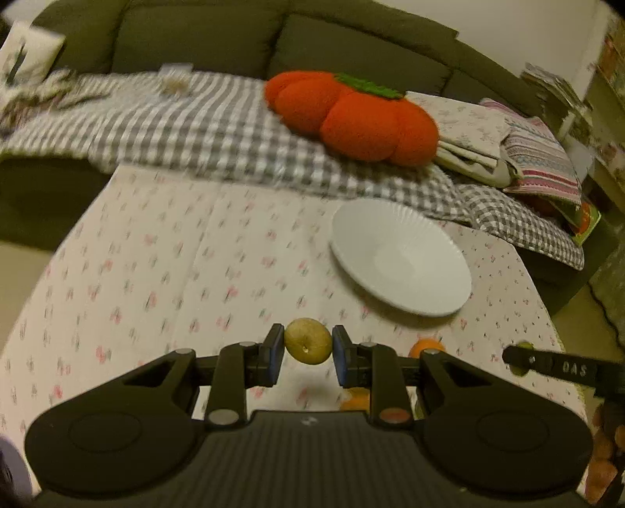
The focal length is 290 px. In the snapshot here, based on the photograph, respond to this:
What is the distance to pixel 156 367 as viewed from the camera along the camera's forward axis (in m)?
0.084

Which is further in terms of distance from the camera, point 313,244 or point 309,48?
point 309,48

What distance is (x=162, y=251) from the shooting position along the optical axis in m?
0.324

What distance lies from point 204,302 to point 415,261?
30.5 cm

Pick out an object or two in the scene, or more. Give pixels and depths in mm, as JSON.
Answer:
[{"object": "floral-clothed table", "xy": [175, 254], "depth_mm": 327}, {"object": "small round yellow-brown fruit", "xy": [308, 346], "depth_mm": 142}]

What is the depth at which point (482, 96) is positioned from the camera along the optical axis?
83.2cm

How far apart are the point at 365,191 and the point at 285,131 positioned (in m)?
0.180

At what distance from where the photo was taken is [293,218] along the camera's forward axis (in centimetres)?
42.3

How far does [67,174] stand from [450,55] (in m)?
1.187

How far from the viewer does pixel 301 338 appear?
0.144 meters

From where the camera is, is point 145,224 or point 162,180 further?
point 162,180

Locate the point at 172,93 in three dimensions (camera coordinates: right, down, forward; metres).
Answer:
(-0.300, -0.374, 0.511)

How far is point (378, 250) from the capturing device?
418 millimetres

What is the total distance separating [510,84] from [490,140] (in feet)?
1.870

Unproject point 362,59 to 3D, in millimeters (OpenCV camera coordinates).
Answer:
(174, -662, 769)

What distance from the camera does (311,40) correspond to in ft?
2.446

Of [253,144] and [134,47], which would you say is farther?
[134,47]

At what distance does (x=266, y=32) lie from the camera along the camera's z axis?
0.716 metres
